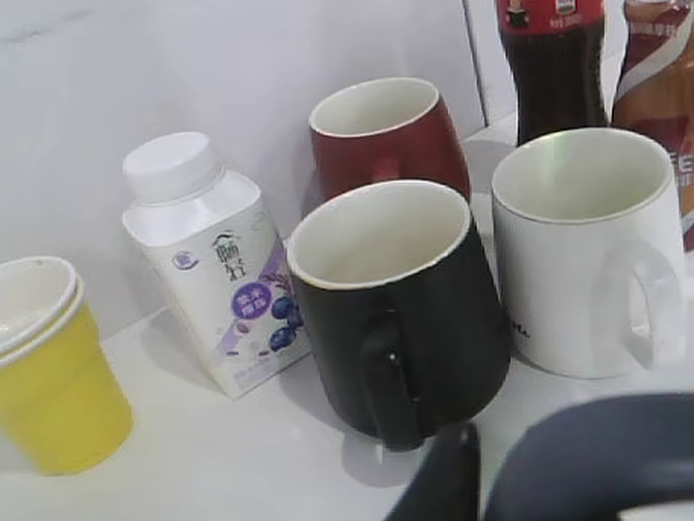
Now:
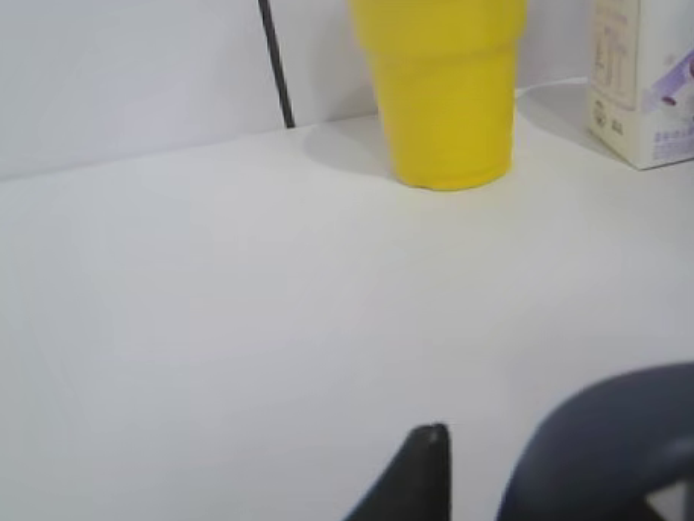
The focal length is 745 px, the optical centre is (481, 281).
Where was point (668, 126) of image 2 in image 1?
[241, 367]
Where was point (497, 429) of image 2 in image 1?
out of view
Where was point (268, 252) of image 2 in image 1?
out of view
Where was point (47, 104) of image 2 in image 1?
out of view
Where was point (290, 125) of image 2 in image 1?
out of view
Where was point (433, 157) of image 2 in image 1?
[59, 455]
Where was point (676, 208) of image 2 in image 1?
[255, 437]
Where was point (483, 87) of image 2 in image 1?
[78, 399]
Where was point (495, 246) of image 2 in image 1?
out of view
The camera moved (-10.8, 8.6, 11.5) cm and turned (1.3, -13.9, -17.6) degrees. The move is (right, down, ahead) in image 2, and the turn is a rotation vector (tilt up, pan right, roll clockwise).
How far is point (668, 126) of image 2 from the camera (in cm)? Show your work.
In image 1: (241, 367)
Lens distortion: small
Without the rotation = (241, 367) rotated by (-1.3, 13.9, 17.6) degrees = (410, 333)
Parallax in x = 410 - 668 = -258 px
Pixels from centre = 410 - 481 = -71 px
Depth = (focal length × move right - pixels from centre × move ahead) / parallax = (745 × (-10.8) - (-71) × 11.5) / (-258) = (-8046 - (-816.5)) / (-258) = -7229.5 / (-258) = 28.0 cm
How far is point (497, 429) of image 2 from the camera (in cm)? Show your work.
In image 1: out of view, so can't triangulate
Depth by eye ≈ 17.6 cm
